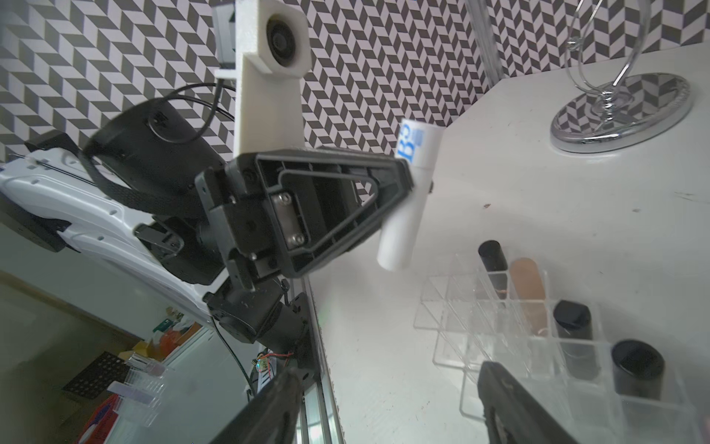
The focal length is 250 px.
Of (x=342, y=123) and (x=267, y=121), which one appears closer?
(x=267, y=121)

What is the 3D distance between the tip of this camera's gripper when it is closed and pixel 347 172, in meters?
0.084

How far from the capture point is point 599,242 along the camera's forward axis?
9.90 inches

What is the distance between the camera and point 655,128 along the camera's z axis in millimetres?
297

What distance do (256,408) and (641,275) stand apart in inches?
11.87

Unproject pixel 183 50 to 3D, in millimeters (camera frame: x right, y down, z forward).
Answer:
(-351, -312, 453)

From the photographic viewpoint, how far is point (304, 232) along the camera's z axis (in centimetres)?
14.1

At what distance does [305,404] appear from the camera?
0.310 m

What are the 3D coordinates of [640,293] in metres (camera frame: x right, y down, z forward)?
(0.221, 0.047, 0.206)

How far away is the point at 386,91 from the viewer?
2.037 feet

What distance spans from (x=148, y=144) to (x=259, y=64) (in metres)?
0.103

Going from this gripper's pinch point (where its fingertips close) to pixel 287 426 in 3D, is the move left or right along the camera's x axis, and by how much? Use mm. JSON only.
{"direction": "left", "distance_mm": 34}

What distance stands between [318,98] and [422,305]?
1.601 ft

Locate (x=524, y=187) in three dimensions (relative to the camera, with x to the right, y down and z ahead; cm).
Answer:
(21.5, -6.2, 35.7)

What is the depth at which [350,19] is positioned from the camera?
21.19 inches

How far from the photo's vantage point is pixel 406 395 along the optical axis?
25.3 centimetres

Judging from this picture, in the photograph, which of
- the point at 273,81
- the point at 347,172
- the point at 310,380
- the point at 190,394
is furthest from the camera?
the point at 190,394

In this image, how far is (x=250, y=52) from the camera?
12.9 centimetres

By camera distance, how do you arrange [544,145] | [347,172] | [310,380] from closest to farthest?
[347,172] → [310,380] → [544,145]

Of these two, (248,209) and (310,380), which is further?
(310,380)

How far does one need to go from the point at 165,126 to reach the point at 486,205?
37.4 cm

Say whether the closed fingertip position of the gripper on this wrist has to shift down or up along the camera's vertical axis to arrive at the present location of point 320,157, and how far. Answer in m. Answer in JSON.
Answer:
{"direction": "up", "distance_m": 0.085}

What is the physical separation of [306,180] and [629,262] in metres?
0.288

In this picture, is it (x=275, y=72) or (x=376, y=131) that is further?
(x=376, y=131)

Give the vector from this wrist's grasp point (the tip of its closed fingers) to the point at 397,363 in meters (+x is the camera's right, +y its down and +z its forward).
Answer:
(0.021, 0.087, 0.187)

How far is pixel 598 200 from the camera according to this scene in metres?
0.282

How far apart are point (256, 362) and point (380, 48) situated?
25.78 inches
